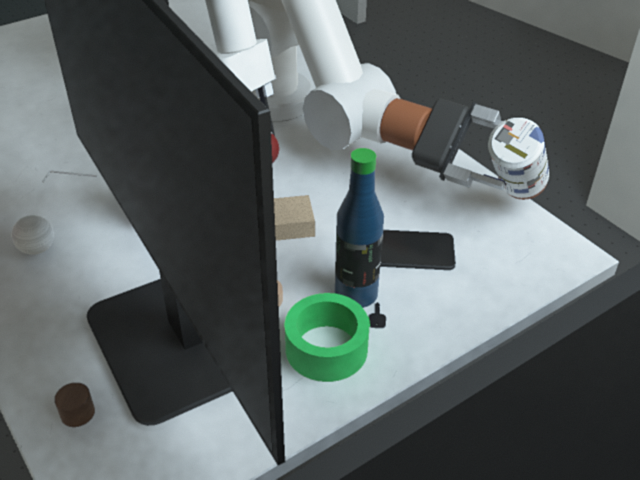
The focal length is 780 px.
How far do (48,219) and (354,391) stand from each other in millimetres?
555

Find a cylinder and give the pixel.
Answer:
(74,404)

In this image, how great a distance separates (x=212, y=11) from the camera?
1.044 metres

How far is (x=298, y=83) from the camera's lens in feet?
4.637

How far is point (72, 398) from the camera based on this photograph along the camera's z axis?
893mm

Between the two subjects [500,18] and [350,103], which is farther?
[500,18]

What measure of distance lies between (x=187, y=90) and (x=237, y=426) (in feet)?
1.551

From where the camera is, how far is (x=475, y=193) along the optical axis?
1.234 metres

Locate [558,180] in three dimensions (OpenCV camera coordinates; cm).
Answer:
(81.1, -20.2, 264.5)

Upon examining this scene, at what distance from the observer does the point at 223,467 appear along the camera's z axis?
0.867 m

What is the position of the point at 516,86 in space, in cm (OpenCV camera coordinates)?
(78.3, -61.2, 310.1)

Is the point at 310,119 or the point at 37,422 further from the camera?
the point at 310,119

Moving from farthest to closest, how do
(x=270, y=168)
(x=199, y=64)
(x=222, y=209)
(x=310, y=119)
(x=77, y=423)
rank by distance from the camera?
(x=310, y=119), (x=77, y=423), (x=222, y=209), (x=199, y=64), (x=270, y=168)

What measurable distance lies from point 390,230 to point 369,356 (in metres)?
0.237

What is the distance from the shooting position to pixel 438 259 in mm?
1108

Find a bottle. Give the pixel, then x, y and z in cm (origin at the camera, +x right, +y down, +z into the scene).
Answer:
(359, 233), at (4.9, -0.8, 95.8)

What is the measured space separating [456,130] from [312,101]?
224 millimetres

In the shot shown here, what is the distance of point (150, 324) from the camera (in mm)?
1011

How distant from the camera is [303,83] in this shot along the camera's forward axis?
55.65 inches
